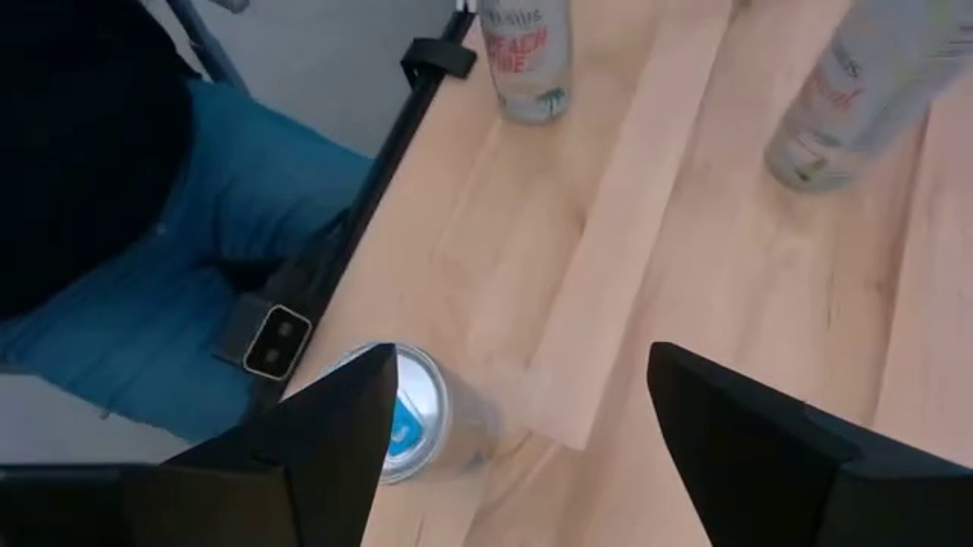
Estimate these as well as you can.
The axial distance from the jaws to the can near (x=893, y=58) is 0.140 metres.
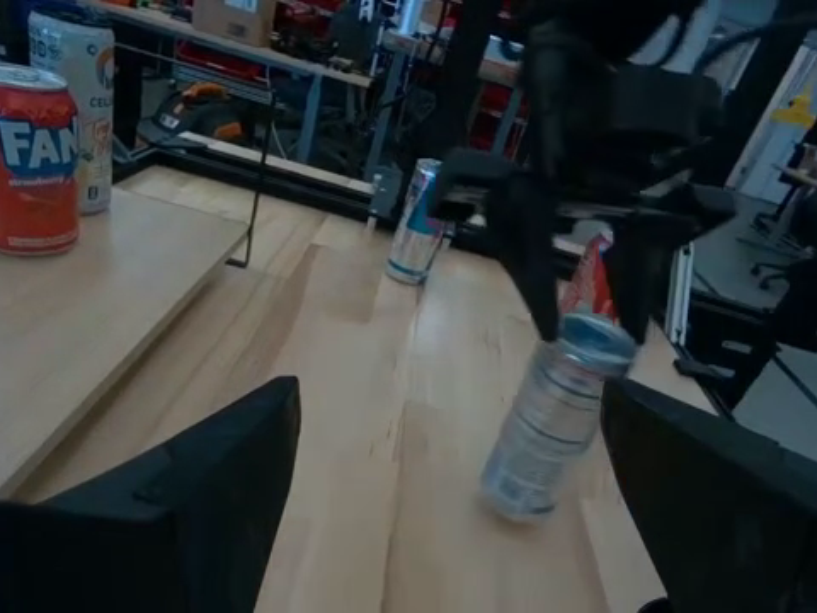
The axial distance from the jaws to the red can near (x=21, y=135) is 0.274 metres.
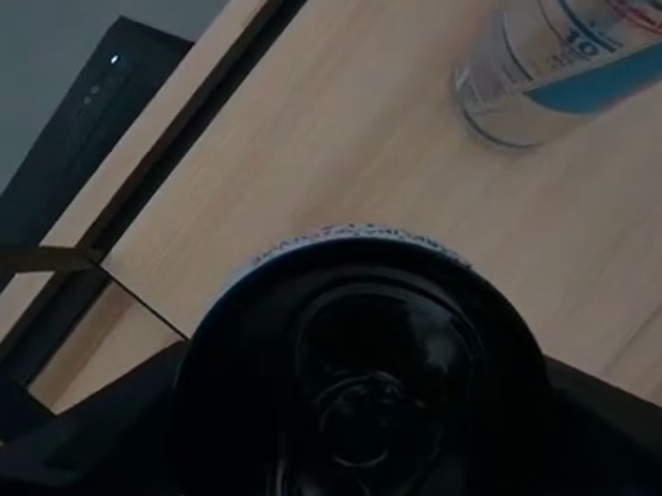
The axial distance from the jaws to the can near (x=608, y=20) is 0.032 metres.
